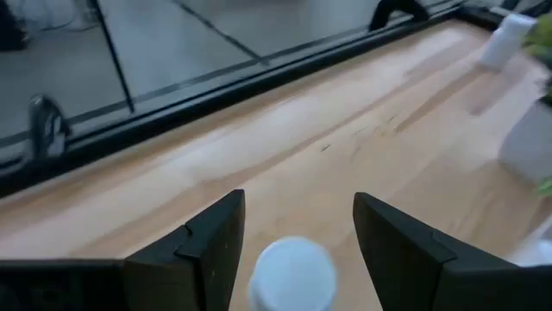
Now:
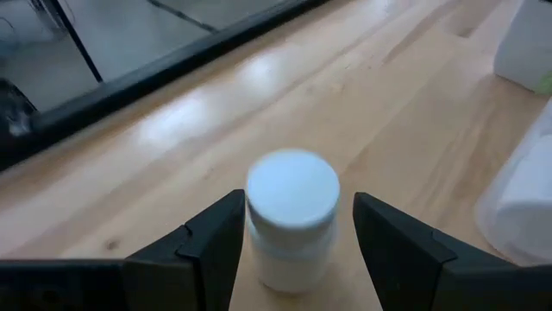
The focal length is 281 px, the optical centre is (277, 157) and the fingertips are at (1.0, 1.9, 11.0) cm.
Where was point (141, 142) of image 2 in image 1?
[161, 177]
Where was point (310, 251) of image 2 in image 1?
out of view
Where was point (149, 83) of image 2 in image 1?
[175, 118]
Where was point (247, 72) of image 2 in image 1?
[268, 119]
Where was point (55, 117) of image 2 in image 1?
[85, 142]
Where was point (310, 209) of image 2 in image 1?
[309, 300]
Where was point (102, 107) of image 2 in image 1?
[128, 137]
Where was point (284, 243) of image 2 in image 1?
out of view
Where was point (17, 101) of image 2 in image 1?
[56, 121]
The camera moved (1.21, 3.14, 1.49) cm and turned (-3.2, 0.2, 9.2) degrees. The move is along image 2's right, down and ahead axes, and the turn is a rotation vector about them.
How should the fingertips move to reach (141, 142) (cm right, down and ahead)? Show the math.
In image 1: (161, 177)
Lens distortion: small
With the camera's turn undone = (161, 177) rotated by (3.2, -0.2, -9.2) degrees = (164, 180)
Disparity in y = 180 - 142 = 38 px
Pixels from centre = 180 - 157 = 23 px
Depth = (focal length · move down - pixels from centre · move ahead) / disparity = (281 · 3.14 - 23 · 1.49) / 38 = (882.34 - 34.27) / 38 = 848.07 / 38 = 22.3 cm
Right of the camera = (x - centre x) · depth / focal length = (141 - 277) · 22.3 / 281 = -10.8 cm
Down from the camera = (y - centre y) · depth / focal length = (142 - 157) · 22.3 / 281 = -1.2 cm
Offset = (right, down, depth) - fingertips = (-10.8, -1.2, 22.3) - (1.0, 1.9, 11.0) = (-11.8, -3.1, 11.3) cm
If I closed now, would that point be between the fingertips? no
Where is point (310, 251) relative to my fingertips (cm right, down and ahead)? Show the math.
In image 1: out of view, so can't triangulate
Estimated depth ≈ 11.8 cm
Right of the camera = (x - centre x) · depth / focal length = (310 - 277) · 11.8 / 281 = 1.4 cm
Down from the camera = (y - centre y) · depth / focal length = (251 - 157) · 11.8 / 281 = 3.9 cm
Offset = (right, down, depth) - fingertips = (1.4, 3.9, 11.8) - (1.0, 1.9, 11.0) = (0.4, 2.0, 0.8) cm
If I closed now, would that point be between the fingertips? no
